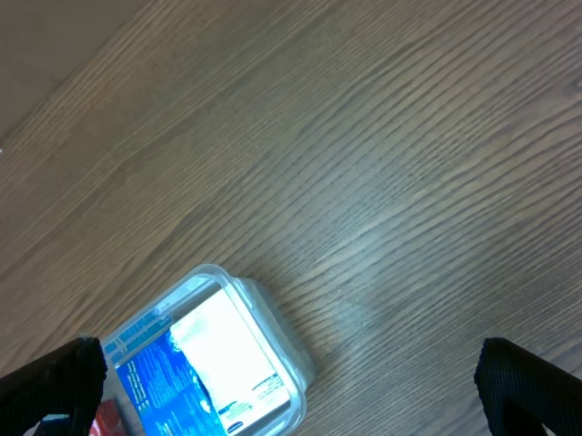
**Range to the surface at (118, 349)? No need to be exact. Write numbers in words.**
Thirty-eight centimetres.

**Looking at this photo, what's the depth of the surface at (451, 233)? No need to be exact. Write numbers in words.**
Thirty-four centimetres.

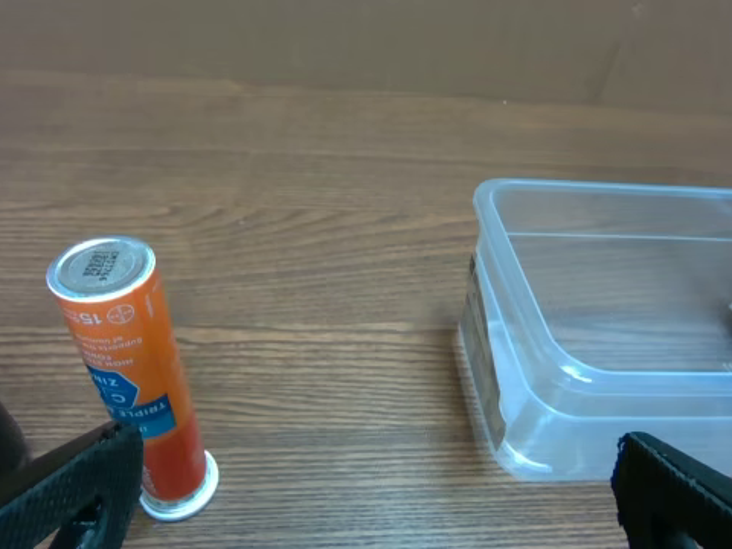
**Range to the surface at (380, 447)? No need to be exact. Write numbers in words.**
Twenty-five centimetres.

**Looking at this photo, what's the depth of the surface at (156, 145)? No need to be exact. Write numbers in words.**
Forty-five centimetres.

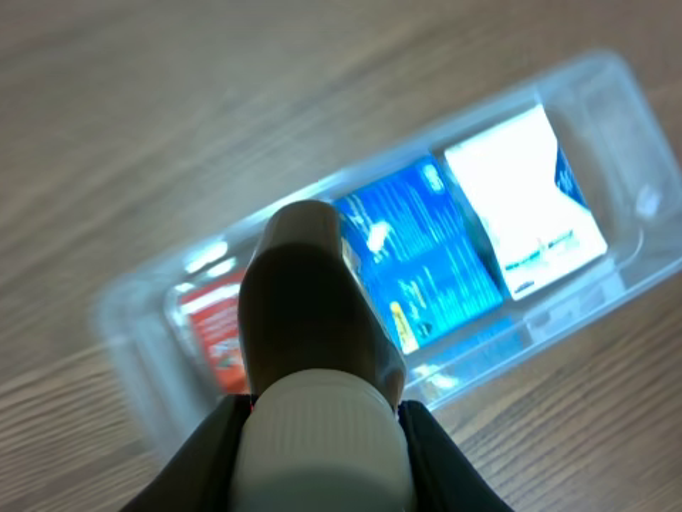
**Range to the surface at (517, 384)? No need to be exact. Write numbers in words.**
Thirty-six centimetres.

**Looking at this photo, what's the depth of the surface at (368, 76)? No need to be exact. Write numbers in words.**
Thirty-five centimetres.

